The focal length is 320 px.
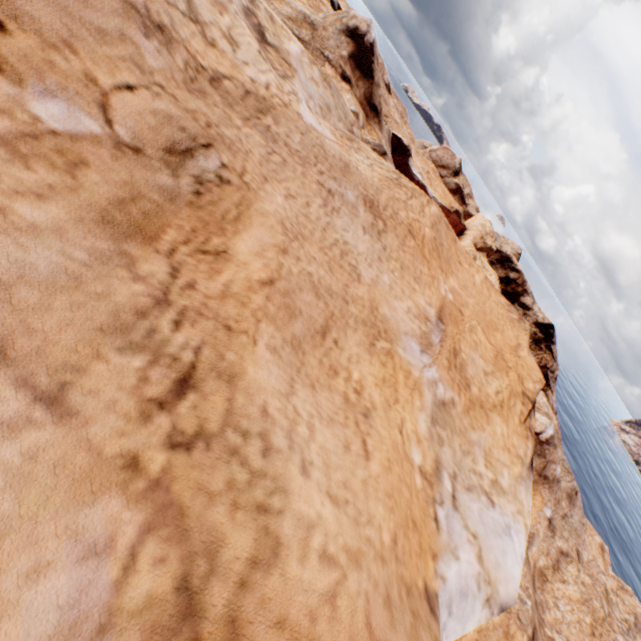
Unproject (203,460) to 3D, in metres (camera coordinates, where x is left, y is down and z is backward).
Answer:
(1.01, 1.21, -2.78)

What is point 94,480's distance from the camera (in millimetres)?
2396

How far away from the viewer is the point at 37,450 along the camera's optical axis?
2.38 meters

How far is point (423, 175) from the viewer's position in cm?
3394

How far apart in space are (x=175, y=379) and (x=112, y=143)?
123 inches

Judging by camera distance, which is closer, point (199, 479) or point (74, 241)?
point (199, 479)

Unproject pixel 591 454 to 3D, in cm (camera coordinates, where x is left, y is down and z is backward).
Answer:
(-6456, 3186, -7638)

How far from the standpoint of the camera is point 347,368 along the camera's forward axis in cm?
514

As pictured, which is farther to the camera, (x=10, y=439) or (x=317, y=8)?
(x=317, y=8)

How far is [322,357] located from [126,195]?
3.32 meters

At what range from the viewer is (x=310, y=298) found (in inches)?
206

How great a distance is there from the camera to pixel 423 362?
6352mm

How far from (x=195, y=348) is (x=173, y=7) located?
235 inches

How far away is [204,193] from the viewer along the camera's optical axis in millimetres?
4785

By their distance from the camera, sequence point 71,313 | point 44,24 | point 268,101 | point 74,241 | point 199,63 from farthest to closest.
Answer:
point 268,101
point 199,63
point 44,24
point 74,241
point 71,313

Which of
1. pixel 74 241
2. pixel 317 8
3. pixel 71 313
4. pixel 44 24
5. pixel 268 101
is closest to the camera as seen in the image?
pixel 71 313

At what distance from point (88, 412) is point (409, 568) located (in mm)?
3641

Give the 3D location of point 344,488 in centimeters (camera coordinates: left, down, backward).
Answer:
(-25, 176, -337)

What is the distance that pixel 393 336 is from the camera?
6312mm

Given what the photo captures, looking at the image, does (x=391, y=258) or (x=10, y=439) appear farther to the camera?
(x=391, y=258)

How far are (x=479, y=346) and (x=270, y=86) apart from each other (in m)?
7.90

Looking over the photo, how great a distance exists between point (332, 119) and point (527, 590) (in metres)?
22.9

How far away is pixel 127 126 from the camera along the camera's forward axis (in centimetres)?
422
